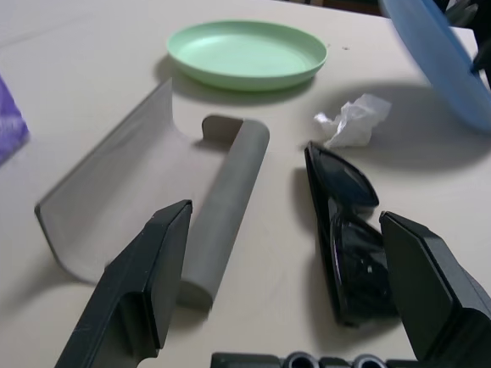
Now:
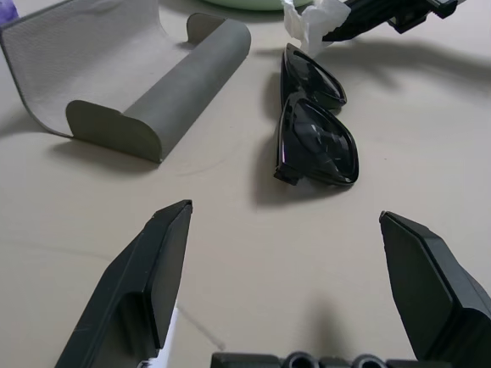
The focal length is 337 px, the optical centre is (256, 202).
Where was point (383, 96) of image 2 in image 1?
[410, 183]
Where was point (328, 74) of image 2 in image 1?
[356, 171]
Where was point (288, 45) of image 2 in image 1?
[312, 142]
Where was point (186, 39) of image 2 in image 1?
[201, 137]
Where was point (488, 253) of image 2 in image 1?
out of view
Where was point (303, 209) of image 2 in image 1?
[367, 350]
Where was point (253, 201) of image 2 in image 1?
[314, 347]
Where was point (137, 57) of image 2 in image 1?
[157, 169]
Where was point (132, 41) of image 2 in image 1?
[151, 153]
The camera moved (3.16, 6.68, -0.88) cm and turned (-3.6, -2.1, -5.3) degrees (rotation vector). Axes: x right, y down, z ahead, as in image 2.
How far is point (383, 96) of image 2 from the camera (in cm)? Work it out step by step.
Same point in image 1: (410, 183)
Lens distortion: small
Without the rotation = (410, 183) rotated by (3.6, 2.1, 5.3) degrees = (428, 176)
Parallax in y = 176 - 96 = 80 px
Pixels from centre = 176 - 202 = -26 px
Depth = (focal length * move down - pixels from centre * move ahead) / parallax = (337 * 6.68 - (-26) * (-0.88)) / 80 = (2251.16 - 22.88) / 80 = 2228.28 / 80 = 27.9 cm
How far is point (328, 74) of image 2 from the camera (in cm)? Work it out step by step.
Same point in image 1: (356, 171)
Lens distortion: small
Without the rotation = (356, 171) rotated by (3.6, 2.1, 5.3) degrees = (374, 159)
Parallax in y = 159 - 74 = 85 px
Pixels from centre = 159 - 202 = -43 px
Depth = (focal length * move down - pixels from centre * move ahead) / parallax = (337 * 6.68 - (-43) * (-0.88)) / 85 = (2251.16 - 37.84) / 85 = 2213.32 / 85 = 26.0 cm
